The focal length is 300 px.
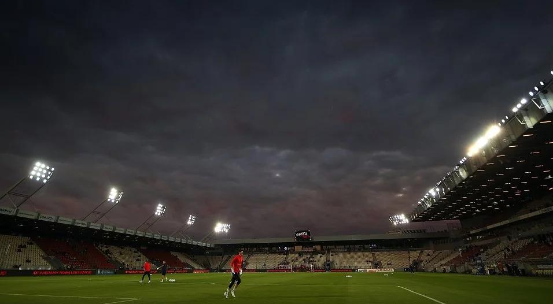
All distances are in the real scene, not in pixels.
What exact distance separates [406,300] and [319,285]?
11.3 meters

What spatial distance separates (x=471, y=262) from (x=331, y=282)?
4568 centimetres

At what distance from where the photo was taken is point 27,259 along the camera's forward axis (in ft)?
145

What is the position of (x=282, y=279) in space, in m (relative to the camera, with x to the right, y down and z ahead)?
(0.59, 14.17, 32.79)

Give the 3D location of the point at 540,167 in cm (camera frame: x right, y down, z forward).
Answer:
(3266, 207, 3874)

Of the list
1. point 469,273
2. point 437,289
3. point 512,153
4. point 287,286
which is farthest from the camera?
point 469,273

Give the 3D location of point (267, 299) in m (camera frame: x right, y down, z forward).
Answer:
(-0.43, 6.61, 13.20)

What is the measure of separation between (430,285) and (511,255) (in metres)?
38.8

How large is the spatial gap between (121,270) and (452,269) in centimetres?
6079

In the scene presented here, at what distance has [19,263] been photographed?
4240 centimetres

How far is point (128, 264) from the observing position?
6188cm

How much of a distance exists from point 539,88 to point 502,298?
61.8 ft

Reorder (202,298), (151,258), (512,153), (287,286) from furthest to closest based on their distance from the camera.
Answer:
(151,258) → (512,153) → (287,286) → (202,298)

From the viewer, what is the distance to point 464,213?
226 feet

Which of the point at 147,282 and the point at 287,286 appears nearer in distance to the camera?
the point at 287,286

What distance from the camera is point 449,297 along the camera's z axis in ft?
44.3

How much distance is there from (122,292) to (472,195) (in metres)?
54.9

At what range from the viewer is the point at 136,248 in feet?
239

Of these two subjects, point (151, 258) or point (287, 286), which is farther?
point (151, 258)

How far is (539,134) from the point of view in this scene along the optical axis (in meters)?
28.2

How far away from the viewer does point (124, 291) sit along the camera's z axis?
16697 millimetres

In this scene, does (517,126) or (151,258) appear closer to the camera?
(517,126)

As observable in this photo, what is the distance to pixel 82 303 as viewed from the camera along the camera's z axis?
1119 cm
